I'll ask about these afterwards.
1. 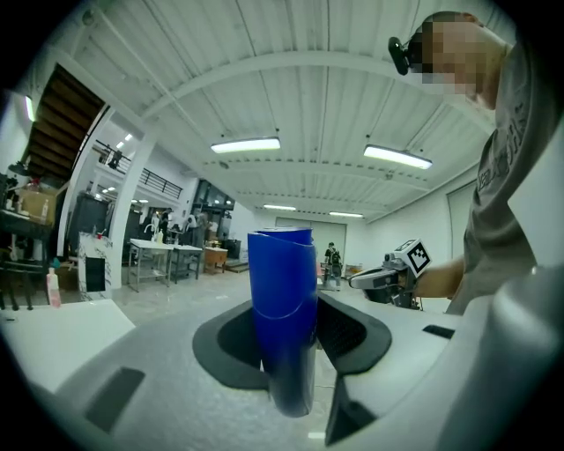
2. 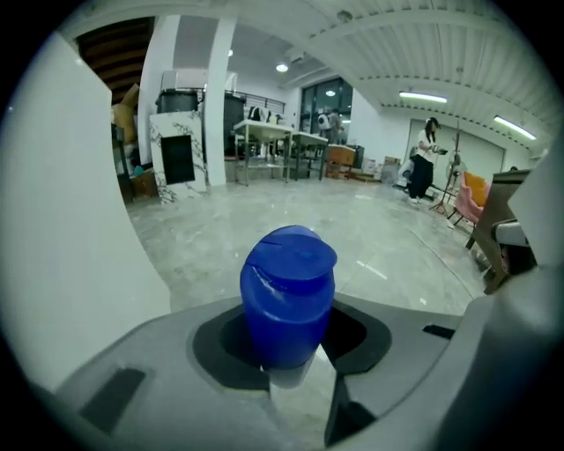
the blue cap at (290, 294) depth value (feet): 0.2
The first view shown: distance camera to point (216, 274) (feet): 11.9
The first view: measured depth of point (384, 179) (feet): 6.7
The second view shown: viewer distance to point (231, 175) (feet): 6.0
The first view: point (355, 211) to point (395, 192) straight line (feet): 5.7
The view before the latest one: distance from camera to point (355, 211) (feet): 15.4
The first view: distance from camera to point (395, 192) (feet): 10.1
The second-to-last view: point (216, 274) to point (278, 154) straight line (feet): 12.0
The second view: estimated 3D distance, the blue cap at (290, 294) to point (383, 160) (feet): 18.9
